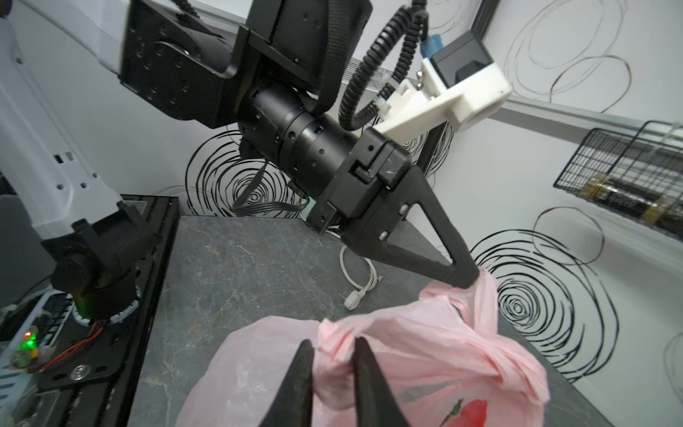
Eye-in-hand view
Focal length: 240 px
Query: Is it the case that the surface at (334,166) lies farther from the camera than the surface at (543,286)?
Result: no
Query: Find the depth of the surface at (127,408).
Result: about 27.0 cm
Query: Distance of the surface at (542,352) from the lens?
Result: about 53.1 cm
